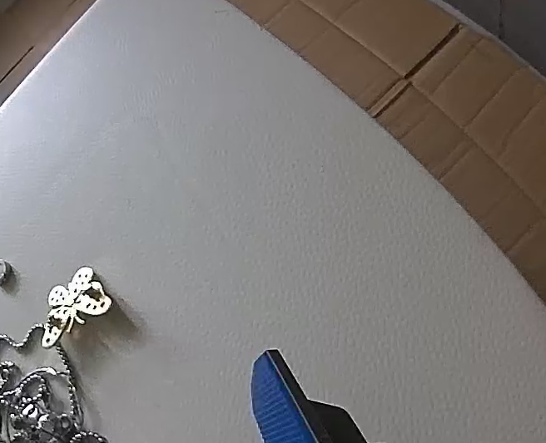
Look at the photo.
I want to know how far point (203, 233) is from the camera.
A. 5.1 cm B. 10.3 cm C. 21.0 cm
C
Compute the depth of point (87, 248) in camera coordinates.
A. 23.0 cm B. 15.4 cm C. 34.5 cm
A
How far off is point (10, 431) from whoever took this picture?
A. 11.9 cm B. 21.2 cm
B
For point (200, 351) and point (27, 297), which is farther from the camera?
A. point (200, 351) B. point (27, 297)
B
